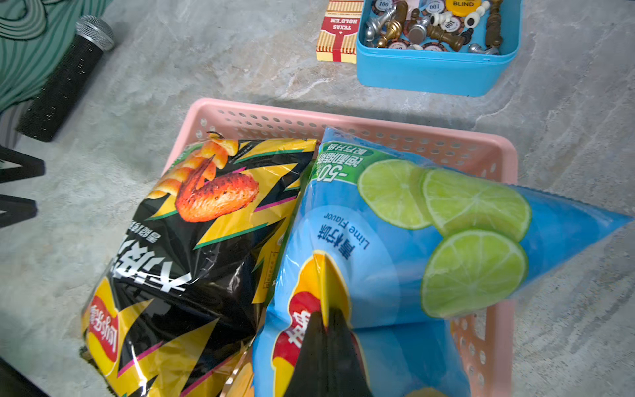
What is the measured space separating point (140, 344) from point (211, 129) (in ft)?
0.743

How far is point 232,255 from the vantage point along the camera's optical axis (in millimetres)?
151

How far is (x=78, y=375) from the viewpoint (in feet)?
0.939

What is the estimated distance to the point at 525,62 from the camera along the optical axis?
0.295 metres

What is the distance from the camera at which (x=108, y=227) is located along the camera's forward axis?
0.330 meters

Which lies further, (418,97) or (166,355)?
(418,97)

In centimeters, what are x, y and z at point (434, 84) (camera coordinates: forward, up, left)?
(29.2, 13.6, -14.6)

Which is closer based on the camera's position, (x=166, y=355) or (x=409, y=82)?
(x=166, y=355)

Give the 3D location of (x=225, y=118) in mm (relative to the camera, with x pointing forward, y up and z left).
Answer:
(279, 90, 123)

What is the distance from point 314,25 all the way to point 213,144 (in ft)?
0.939

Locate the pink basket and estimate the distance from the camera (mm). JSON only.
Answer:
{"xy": [344, 120], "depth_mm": 228}

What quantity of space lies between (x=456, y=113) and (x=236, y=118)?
281mm

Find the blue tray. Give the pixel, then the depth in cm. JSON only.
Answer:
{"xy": [436, 71], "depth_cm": 27.6}

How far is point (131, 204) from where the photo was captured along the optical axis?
33.0cm

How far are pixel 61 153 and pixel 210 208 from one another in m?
0.436

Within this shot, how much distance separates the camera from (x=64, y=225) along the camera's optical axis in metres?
0.348

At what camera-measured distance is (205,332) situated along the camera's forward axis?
14.7 centimetres

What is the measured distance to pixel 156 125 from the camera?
1.165ft

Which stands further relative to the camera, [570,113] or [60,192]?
[60,192]

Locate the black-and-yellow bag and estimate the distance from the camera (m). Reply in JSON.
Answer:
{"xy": [206, 240], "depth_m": 0.153}

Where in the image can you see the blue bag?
[396,261]
